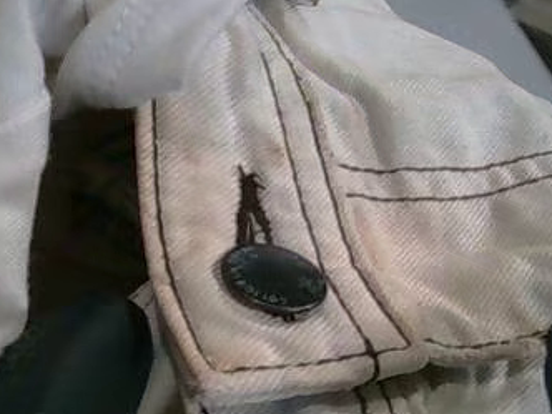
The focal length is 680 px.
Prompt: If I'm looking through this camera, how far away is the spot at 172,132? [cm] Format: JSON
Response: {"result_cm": 11.5}

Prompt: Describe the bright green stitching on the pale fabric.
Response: The stitching on the pale fabric is dark, not bright green, and runs in lines along the seams and edges.

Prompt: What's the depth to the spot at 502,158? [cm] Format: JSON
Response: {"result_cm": 15.0}

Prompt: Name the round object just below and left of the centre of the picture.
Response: It is a button fastened through a buttonhole.

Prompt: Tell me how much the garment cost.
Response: The photo doesn't show what the garment cost, so I can't tell.

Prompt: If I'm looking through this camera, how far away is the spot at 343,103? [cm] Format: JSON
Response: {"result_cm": 14.7}

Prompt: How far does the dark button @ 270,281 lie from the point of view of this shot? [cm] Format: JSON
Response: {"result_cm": 10.0}

